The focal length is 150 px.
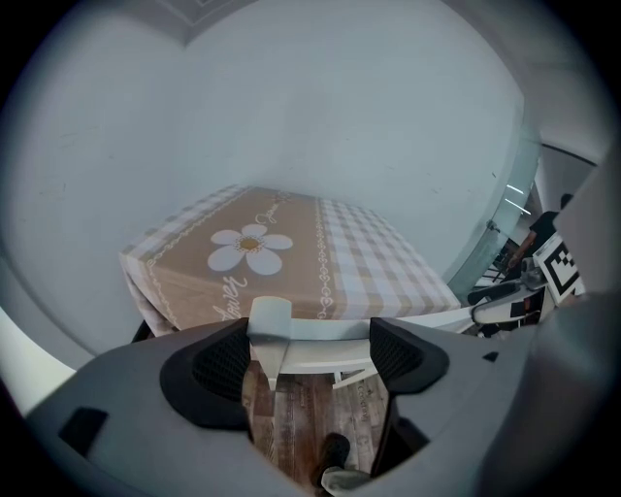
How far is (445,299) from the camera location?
0.279 metres

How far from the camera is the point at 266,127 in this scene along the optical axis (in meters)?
0.575

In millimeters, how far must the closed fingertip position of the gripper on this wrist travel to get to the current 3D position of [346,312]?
134

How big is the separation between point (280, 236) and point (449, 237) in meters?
1.384

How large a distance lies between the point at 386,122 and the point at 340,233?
69.7 centimetres

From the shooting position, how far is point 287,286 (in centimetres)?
22.0

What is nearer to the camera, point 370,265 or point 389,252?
point 370,265

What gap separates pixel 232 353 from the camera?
66mm

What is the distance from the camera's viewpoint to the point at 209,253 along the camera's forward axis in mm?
228

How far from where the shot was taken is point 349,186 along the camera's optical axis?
2.487 feet

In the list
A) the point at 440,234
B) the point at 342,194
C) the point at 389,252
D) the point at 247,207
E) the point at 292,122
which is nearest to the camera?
the point at 389,252

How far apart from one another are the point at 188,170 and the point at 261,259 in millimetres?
858

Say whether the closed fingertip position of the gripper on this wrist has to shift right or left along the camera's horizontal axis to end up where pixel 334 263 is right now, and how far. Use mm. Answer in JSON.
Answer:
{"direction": "right", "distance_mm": 34}

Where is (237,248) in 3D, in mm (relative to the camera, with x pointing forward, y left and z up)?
(253, 139, -1)

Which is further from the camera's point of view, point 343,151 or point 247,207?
point 343,151

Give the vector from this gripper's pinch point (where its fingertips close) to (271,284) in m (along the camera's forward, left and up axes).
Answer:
(0.105, 0.071, -0.002)

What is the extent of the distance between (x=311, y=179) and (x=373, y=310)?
690 mm

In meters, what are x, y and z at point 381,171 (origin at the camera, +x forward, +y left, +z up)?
(0.716, -0.380, 0.429)

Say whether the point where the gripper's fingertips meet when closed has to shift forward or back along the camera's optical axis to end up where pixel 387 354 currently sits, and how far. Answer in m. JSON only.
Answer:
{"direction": "back", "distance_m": 0.039}

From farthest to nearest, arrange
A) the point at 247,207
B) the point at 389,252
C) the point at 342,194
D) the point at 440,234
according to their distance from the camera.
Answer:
1. the point at 440,234
2. the point at 342,194
3. the point at 247,207
4. the point at 389,252

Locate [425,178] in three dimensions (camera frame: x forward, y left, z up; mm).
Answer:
(729, -696, 438)

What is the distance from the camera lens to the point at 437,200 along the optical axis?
0.807 meters

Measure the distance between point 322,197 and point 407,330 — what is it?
0.782 m

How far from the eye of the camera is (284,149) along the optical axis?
639mm

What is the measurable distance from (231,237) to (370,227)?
1.495 feet

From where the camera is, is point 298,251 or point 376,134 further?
point 376,134

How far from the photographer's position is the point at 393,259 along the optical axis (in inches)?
13.98
